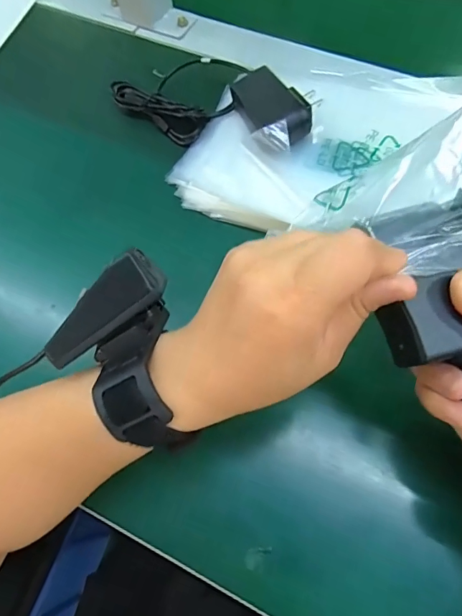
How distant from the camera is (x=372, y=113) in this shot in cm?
36.1

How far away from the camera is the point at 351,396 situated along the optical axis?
0.375 meters

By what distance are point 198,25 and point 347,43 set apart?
1.742 feet

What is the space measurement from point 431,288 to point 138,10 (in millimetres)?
433

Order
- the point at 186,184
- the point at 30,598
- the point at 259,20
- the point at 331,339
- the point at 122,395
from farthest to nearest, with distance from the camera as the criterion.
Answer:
the point at 259,20
the point at 30,598
the point at 186,184
the point at 122,395
the point at 331,339

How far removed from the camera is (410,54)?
957 millimetres

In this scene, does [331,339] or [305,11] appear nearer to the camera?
[331,339]

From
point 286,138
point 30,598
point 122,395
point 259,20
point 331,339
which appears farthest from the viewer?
point 259,20

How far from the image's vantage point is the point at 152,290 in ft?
0.695

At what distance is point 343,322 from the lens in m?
0.182

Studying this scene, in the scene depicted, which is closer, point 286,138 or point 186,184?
point 286,138

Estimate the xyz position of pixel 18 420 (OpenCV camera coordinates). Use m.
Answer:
(-0.120, 0.063, 0.240)

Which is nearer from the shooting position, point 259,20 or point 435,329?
point 435,329

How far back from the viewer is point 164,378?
0.672ft

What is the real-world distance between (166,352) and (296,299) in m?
0.082

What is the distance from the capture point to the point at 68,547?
2.217 feet

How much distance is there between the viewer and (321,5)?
0.792 metres

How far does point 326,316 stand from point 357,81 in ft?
1.017

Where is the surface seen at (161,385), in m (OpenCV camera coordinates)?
(-0.033, 0.037, 0.203)

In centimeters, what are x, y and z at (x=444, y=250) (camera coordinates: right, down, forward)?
(9.6, -2.6, 19.3)

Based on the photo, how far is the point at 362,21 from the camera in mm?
824

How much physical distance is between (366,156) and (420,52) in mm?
827

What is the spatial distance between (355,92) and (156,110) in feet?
0.582
